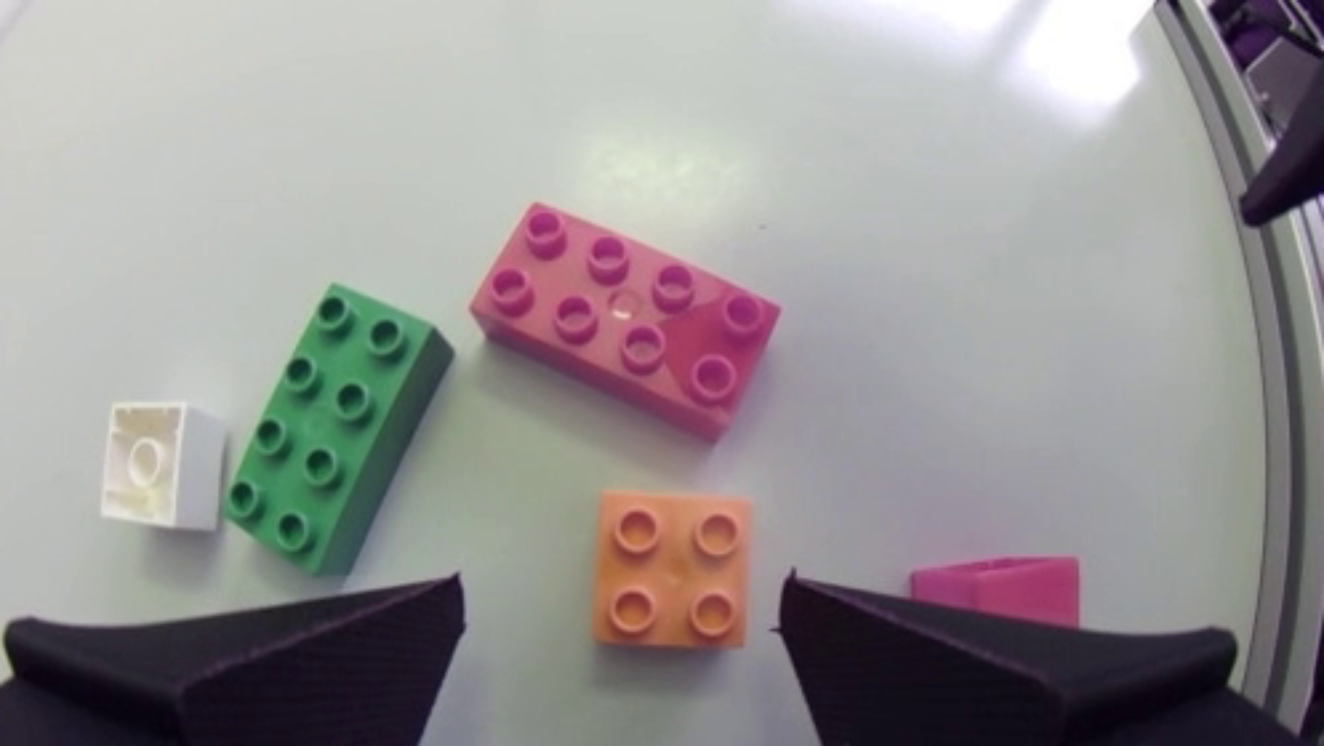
- camera depth of the small white brick at [150, 459]: 12.3 cm
- the small orange brick at [672, 566] width across: 3.0 cm
- camera-to-long green brick at [339, 424] distance: 12.5 cm
